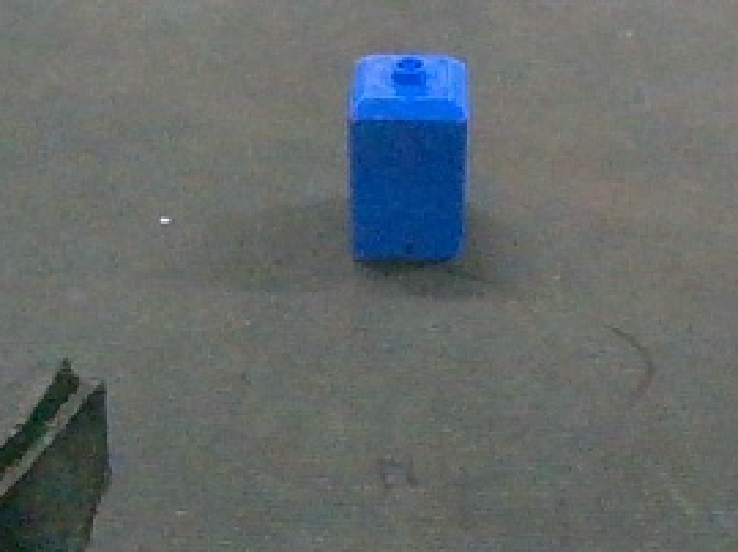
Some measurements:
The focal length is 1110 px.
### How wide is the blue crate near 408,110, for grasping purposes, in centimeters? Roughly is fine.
Something like 4 centimeters.

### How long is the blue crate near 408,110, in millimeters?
around 83 millimeters

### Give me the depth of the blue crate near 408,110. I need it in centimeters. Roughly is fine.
Depth: 42 centimeters.

